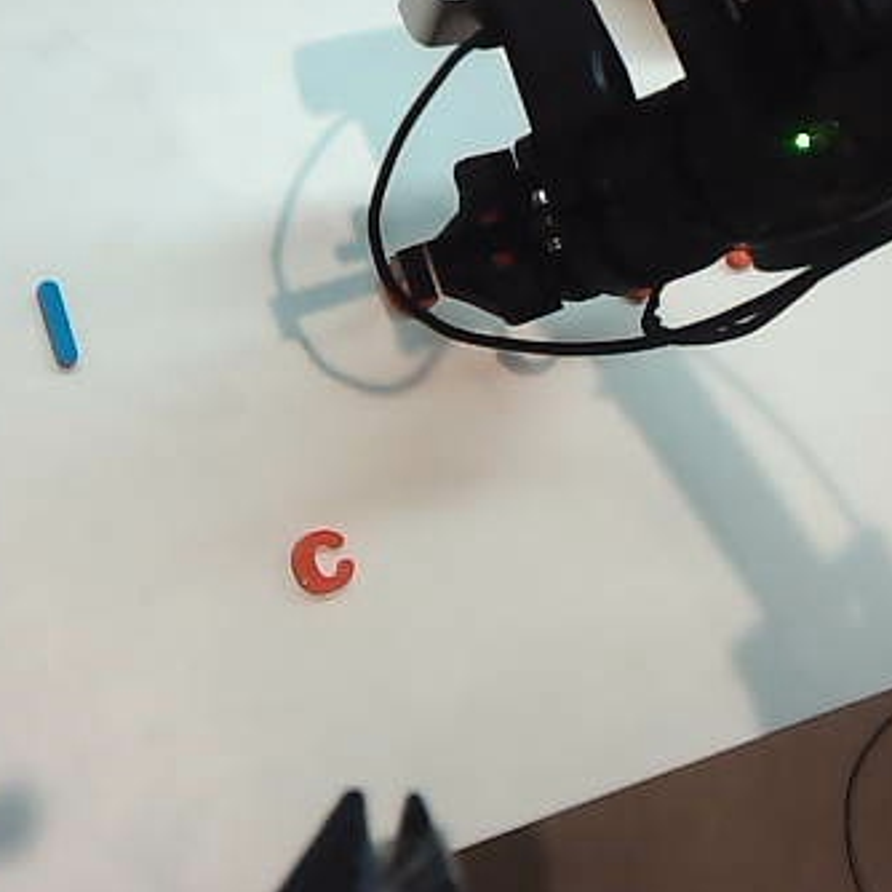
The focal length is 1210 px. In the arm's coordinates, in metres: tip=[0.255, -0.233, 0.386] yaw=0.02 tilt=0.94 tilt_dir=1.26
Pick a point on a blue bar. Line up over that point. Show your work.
Blue bar: pixel (57, 319)
Where the gripper would land: (21, 816)
Offset right in the picture ≈ -0.016 m, ignoring height (the point only appears right of the landing spot because of the viewpoint)
Offset up in the picture ≈ 0.166 m
Picture right, in the arm's axes = (cos(yaw), sin(yaw)) = (cos(0.02), sin(0.02)) = (1.000, 0.020)
Picture up, in the arm's axes = (-sin(yaw), cos(yaw)) = (-0.020, 1.000)
Move = offset right · picture right + offset up · picture up = -0.016 · (1.000, 0.020) + 0.166 · (-0.020, 1.000) = (-0.019, 0.166) m
Target = tip + move = (0.255, -0.233) + (-0.019, 0.166) = (0.236, -0.067) m
Distance to move = √((-0.019)² + 0.166²) = 0.167 m
Lined up to begin with (within 0.02 m)? 0.167 ≥ 0.02, so no
